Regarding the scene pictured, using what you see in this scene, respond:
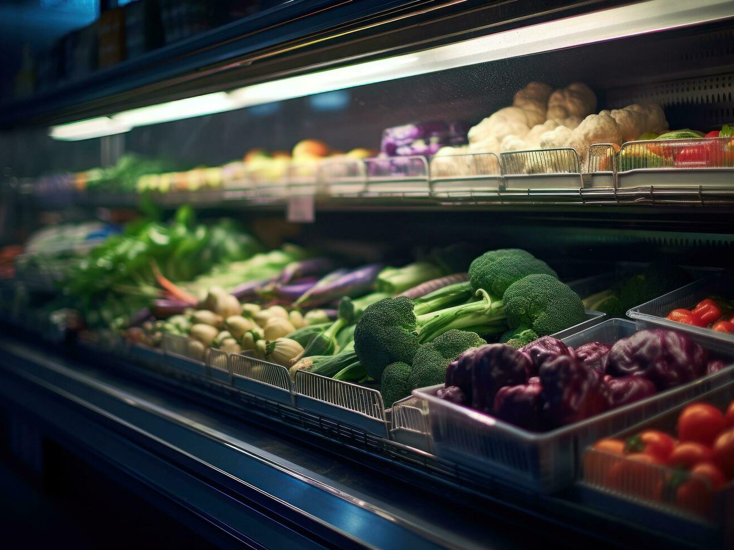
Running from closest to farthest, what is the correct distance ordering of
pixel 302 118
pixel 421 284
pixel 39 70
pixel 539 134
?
pixel 539 134 < pixel 421 284 < pixel 302 118 < pixel 39 70

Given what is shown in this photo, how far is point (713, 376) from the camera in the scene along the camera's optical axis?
4.00 ft

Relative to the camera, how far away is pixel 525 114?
68.4 inches

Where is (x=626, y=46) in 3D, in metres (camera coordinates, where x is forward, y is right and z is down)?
(1.68, 0.68, -0.60)

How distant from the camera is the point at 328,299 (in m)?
2.55

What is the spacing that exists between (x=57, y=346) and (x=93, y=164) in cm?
155

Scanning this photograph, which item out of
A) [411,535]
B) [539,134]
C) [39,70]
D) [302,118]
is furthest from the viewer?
[39,70]

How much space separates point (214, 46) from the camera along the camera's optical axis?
2011 millimetres

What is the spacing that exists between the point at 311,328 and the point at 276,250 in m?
1.31

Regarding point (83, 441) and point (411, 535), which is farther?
point (83, 441)

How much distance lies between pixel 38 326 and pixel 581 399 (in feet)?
9.45

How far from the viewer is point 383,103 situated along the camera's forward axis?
234cm

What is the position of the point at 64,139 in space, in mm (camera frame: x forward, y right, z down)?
(4031, -1901, -852)

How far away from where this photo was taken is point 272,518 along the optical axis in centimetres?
148

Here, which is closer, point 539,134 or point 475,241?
point 539,134

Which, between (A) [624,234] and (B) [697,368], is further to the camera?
(A) [624,234]

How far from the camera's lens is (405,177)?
2.04 meters

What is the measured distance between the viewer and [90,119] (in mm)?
3276

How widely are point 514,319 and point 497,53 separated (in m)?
0.69

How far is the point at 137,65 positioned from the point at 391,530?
1.90m

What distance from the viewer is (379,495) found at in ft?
4.60

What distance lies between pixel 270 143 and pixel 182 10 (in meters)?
0.89

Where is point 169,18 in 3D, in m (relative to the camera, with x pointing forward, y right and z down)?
(2.59, -0.80, -1.03)
